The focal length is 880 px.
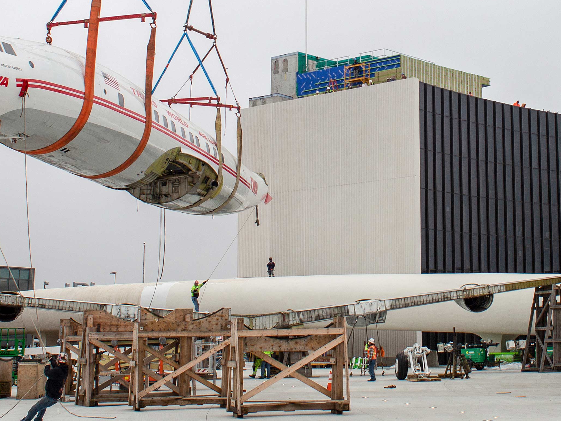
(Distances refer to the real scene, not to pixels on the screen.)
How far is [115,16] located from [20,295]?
17.2 m

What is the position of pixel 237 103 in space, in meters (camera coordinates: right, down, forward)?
(-1.22, -3.02, 25.01)

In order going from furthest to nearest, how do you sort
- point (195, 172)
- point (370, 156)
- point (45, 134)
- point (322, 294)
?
point (370, 156) → point (322, 294) → point (195, 172) → point (45, 134)

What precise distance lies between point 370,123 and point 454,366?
2846 centimetres

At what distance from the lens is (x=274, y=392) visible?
2969 cm

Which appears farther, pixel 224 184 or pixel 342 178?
pixel 342 178

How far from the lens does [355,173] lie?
60390 mm

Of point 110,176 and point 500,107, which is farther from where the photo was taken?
point 500,107

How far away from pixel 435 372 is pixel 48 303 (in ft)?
53.0

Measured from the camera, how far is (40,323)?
193ft

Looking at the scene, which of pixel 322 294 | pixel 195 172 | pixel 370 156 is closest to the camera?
pixel 195 172

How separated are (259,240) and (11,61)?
157 ft

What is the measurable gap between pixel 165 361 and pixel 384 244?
32.1 metres

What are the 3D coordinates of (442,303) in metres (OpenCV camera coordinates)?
(8.13, 4.64, 44.15)

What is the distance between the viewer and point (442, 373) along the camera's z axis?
35903 mm

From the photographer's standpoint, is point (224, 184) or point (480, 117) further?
point (480, 117)

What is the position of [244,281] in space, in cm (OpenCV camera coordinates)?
(-199, 402, 5183)

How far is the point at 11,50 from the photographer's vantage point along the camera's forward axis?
17.6 m

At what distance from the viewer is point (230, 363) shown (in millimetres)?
20943

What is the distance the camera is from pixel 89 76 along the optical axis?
1848cm

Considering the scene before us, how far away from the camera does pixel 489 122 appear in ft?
209

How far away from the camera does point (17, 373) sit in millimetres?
26954

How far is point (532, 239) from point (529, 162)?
18.9ft
